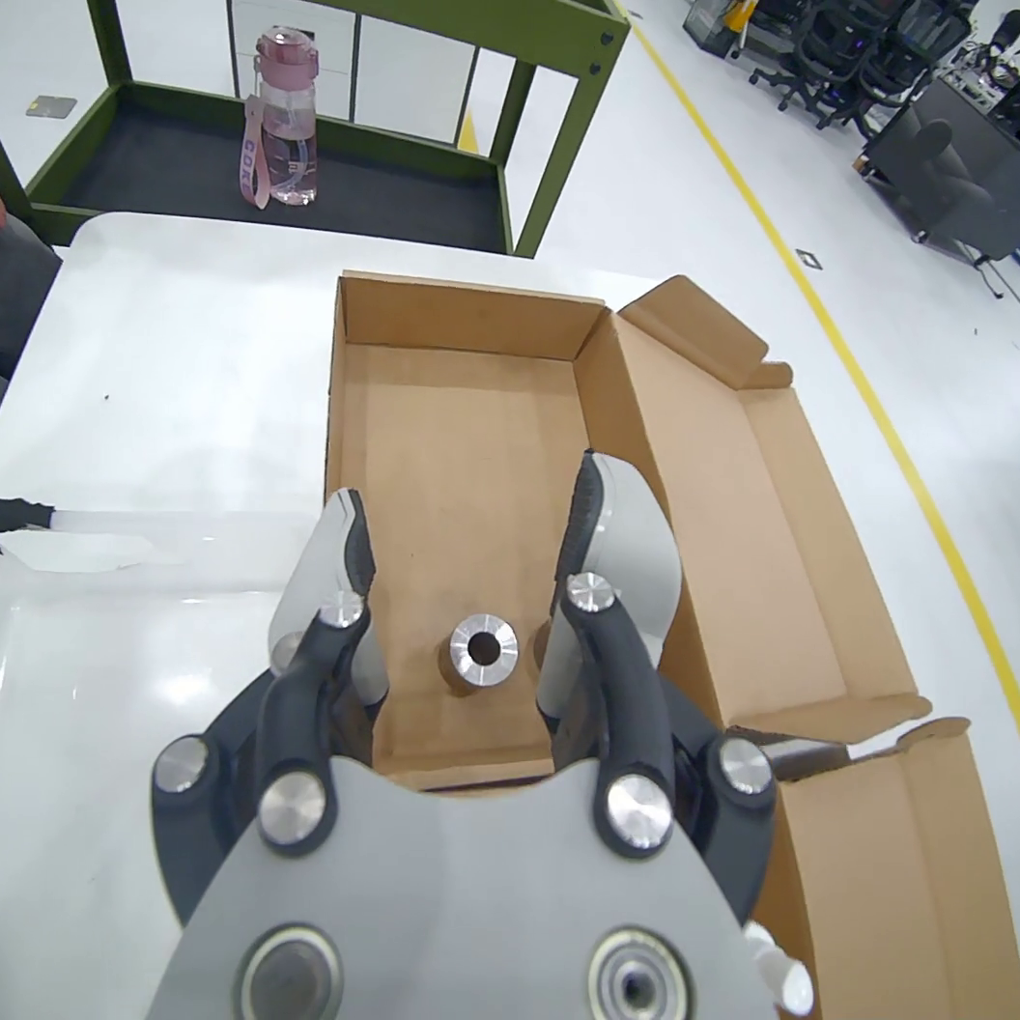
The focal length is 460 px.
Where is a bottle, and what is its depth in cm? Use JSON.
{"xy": [285, 62], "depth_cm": 55.8}
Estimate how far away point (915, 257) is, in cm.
234.2
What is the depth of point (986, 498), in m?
1.539
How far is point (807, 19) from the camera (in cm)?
276.5
